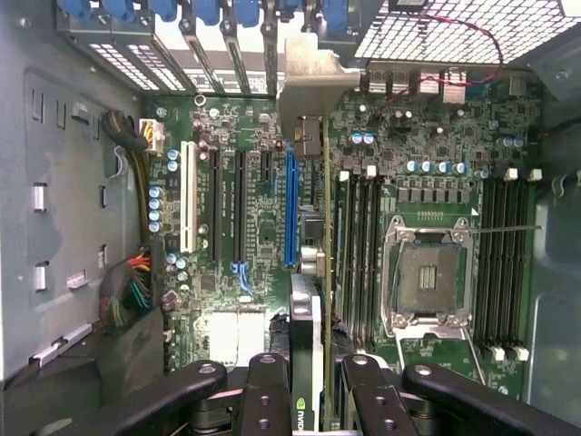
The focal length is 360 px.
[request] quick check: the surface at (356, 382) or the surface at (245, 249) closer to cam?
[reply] surface at (356, 382)
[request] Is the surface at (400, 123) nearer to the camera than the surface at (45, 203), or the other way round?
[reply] surface at (45, 203)
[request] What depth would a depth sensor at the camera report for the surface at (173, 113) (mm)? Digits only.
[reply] 284
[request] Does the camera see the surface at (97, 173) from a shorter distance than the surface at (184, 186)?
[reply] yep
